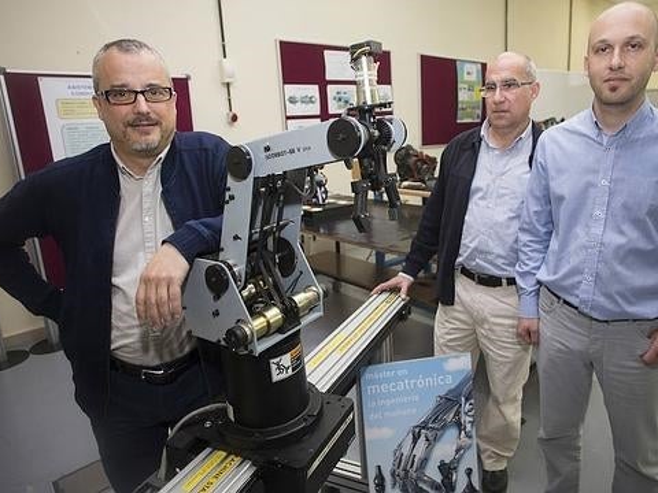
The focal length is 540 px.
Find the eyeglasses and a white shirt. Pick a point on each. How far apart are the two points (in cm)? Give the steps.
Eyeglasses: at (133, 95), depth ≈ 106.7 cm
White shirt: at (130, 264), depth ≈ 111.7 cm
Gap in the image plane ≈ 33.8 cm
Depth gap = 111.7 − 106.7 = 5.0 cm
Distance = √(gap in the image plane² + depth gap²) = √(33.8² + 5.0²) = 34.2 cm
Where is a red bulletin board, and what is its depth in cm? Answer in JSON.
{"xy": [37, 133], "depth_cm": 256.1}
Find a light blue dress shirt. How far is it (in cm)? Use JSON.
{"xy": [635, 221], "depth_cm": 124.2}
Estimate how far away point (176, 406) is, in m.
1.181
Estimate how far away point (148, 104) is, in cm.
107.8
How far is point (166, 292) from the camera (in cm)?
86.5
